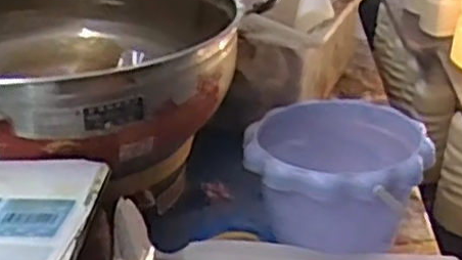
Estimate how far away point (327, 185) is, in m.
0.607
